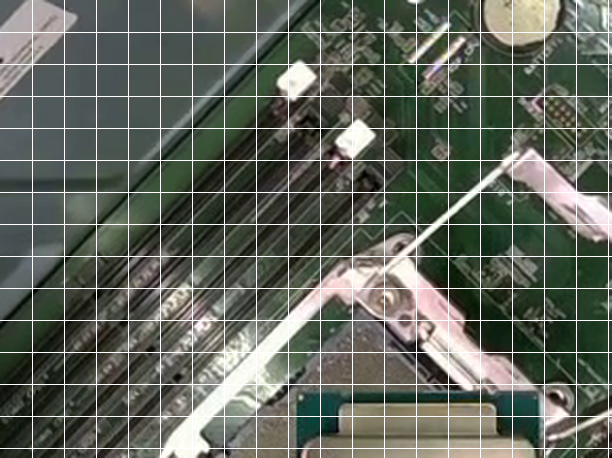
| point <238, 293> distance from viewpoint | 23 centimeters. |
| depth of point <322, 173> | 22 centimeters. |
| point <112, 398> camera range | 23 centimeters. |
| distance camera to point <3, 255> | 19 centimeters. |
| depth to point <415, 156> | 22 centimeters. |
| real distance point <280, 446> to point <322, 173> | 7 centimeters. |
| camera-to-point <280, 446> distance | 23 centimeters. |
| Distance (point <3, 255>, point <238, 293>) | 6 centimeters. |
